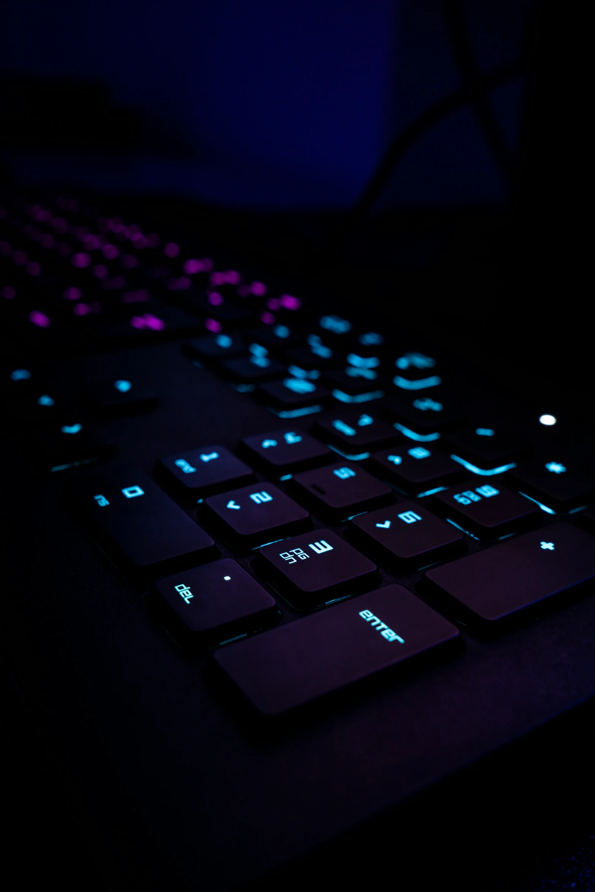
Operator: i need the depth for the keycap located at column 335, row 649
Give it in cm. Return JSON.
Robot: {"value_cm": 12.4}
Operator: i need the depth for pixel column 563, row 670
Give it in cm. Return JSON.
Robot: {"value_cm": 12.4}
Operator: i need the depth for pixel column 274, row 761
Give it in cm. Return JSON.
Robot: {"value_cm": 11.4}
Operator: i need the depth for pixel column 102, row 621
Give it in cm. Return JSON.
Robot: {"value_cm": 12.8}
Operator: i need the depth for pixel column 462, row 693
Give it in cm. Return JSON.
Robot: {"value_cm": 12.1}
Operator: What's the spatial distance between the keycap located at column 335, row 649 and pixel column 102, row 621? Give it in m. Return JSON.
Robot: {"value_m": 0.032}
